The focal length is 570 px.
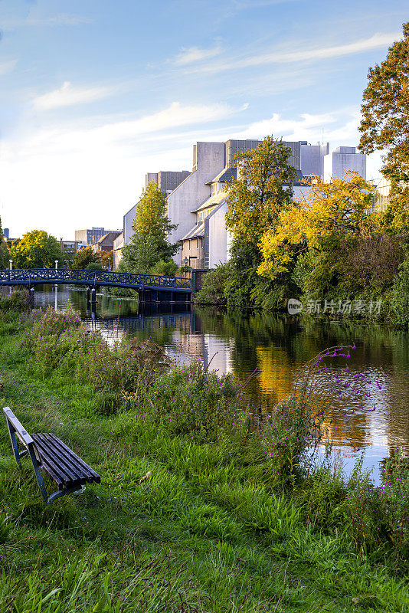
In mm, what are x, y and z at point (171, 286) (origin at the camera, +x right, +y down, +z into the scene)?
(-3322, -1993, 57781)

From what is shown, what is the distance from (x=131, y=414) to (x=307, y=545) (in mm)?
4177

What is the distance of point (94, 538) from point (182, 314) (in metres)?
38.3

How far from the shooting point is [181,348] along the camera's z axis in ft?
72.2

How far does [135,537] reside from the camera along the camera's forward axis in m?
4.41

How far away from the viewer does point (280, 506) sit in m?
5.81

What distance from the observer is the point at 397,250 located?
3195cm

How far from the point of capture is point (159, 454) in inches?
280

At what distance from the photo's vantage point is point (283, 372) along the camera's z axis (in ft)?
53.5

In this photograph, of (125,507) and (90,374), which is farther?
(90,374)

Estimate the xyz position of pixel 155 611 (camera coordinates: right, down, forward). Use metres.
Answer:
(-0.26, 1.60, 2.97)

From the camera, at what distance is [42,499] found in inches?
181

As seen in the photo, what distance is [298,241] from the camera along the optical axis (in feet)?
126

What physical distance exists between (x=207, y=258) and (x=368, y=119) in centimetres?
3951

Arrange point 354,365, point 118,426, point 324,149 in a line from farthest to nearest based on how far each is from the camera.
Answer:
point 324,149 > point 354,365 > point 118,426

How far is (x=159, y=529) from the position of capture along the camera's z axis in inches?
194

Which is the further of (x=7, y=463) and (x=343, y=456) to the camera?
(x=343, y=456)

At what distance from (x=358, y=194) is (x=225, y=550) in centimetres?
3340

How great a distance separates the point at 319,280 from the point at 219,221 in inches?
1074

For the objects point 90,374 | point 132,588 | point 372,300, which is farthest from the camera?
point 372,300

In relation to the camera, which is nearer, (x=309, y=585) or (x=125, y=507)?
(x=309, y=585)

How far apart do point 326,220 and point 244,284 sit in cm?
1263

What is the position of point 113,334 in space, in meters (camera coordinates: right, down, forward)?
(-3.85, 1.19, 24.03)
